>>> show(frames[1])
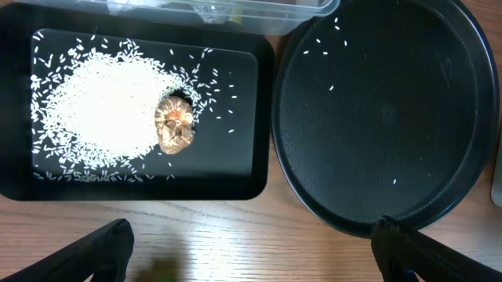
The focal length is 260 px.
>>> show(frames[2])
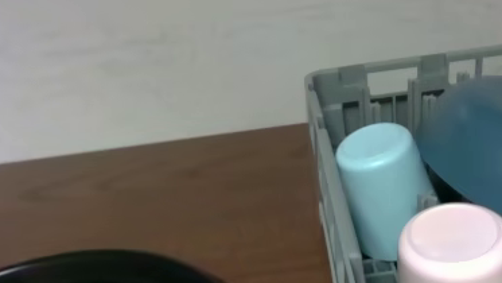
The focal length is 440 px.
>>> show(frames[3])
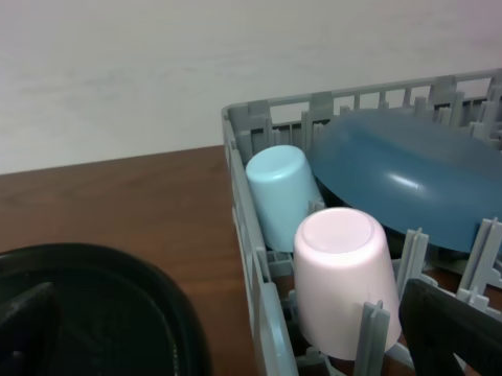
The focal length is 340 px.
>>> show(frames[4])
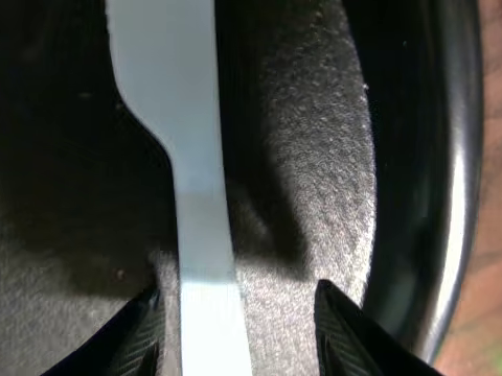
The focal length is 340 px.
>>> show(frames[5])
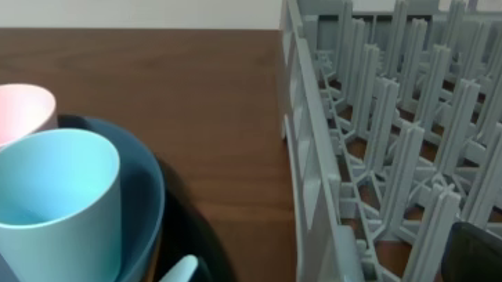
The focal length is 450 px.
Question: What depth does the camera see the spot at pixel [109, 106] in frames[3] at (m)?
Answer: The camera sees the spot at pixel [109, 106] in frames[3] at a depth of 0.564 metres.

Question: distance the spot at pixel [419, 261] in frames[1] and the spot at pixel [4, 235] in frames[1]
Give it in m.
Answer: Measured in 3D, the distance from the spot at pixel [419, 261] in frames[1] to the spot at pixel [4, 235] in frames[1] is 0.388 metres.

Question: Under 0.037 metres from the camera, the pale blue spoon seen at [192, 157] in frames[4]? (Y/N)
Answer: N

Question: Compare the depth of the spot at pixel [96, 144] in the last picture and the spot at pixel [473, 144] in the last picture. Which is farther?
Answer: Seen from the camera, of the spot at pixel [96, 144] in the last picture and the spot at pixel [473, 144] in the last picture the further one is the spot at pixel [473, 144] in the last picture.

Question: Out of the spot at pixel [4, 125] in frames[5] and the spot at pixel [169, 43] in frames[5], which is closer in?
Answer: Of the spot at pixel [4, 125] in frames[5] and the spot at pixel [169, 43] in frames[5], nearest the camera position is the spot at pixel [4, 125] in frames[5].

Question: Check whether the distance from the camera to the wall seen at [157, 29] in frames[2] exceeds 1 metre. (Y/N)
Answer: N

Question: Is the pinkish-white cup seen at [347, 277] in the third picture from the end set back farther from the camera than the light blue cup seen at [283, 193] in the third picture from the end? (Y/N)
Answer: N

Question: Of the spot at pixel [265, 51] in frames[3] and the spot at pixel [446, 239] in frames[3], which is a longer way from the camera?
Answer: For the spot at pixel [265, 51] in frames[3] versus the spot at pixel [446, 239] in frames[3], the deeper object is the spot at pixel [265, 51] in frames[3].

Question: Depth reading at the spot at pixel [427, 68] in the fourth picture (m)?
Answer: The camera depth at the spot at pixel [427, 68] in the fourth picture is 0.086 metres.

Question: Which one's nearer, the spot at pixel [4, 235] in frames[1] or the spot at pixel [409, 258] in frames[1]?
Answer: For the spot at pixel [4, 235] in frames[1] versus the spot at pixel [409, 258] in frames[1], closer to the camera is the spot at pixel [409, 258] in frames[1].

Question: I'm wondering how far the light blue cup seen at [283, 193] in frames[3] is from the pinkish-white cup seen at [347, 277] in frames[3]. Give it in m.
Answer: The actual distance between the pinkish-white cup seen at [347, 277] in frames[3] and the light blue cup seen at [283, 193] in frames[3] is close to 0.114 metres.

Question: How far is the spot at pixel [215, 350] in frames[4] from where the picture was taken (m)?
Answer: The spot at pixel [215, 350] in frames[4] lies at roughly 0.108 metres from the camera.

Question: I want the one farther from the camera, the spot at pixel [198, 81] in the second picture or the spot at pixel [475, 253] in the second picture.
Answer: When the spot at pixel [198, 81] in the second picture and the spot at pixel [475, 253] in the second picture are compared by camera distance, the farther is the spot at pixel [198, 81] in the second picture.

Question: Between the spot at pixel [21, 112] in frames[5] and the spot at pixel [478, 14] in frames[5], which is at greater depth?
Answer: Measured from the camera, the farther of the spot at pixel [21, 112] in frames[5] and the spot at pixel [478, 14] in frames[5] is the spot at pixel [478, 14] in frames[5].

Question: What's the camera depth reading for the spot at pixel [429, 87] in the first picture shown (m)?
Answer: The range from the camera to the spot at pixel [429, 87] in the first picture shown is 0.377 metres.

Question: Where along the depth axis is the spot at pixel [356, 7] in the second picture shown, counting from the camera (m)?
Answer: The camera's distance to the spot at pixel [356, 7] in the second picture shown comes out to 0.557 metres.

